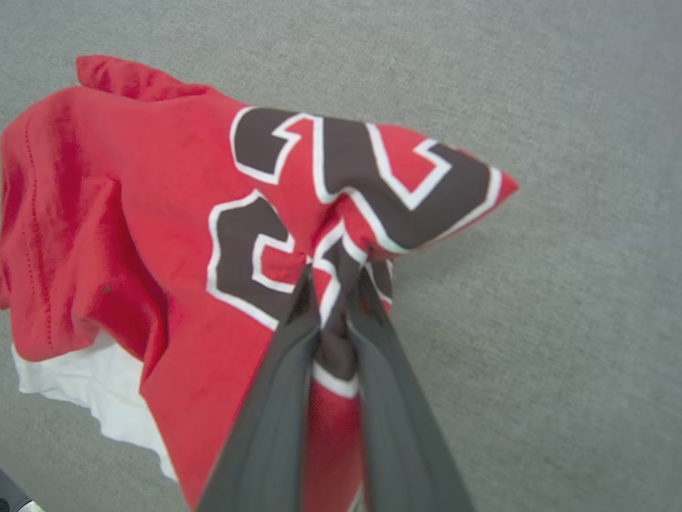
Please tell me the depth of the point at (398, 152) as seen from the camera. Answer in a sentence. It's roughly 75 mm from the lens.
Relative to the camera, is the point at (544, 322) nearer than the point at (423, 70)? yes
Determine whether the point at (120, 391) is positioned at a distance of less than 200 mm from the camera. yes
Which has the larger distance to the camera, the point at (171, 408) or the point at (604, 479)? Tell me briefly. Looks like the point at (604, 479).
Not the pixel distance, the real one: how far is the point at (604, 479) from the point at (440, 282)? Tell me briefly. Straight line: 107 mm.
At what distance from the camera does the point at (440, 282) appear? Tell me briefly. Approximately 167 mm.
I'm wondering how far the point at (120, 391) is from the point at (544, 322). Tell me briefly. Looks like 190 mm.
